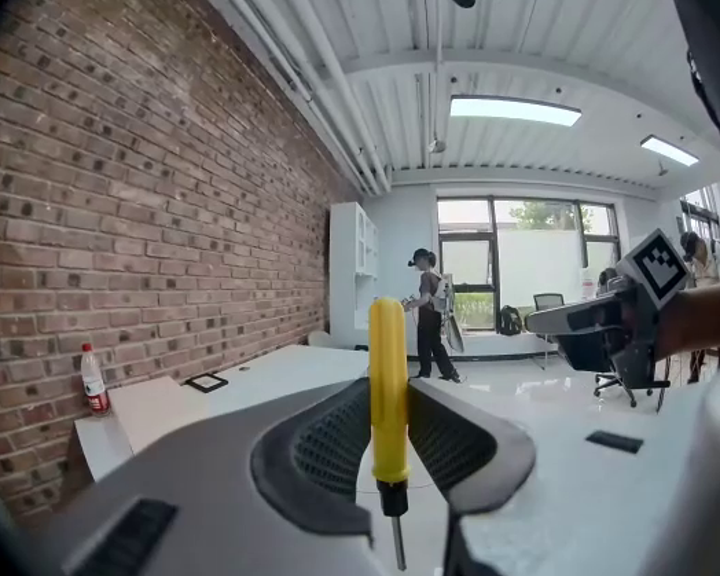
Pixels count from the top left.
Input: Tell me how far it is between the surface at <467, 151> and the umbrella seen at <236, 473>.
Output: No umbrella in view, so I can't say.
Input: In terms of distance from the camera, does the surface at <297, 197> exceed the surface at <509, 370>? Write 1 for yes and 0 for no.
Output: 0
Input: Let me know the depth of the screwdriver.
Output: 0.10 m
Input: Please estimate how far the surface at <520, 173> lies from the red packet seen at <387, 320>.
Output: This image doesn't seem to have a red packet in it.
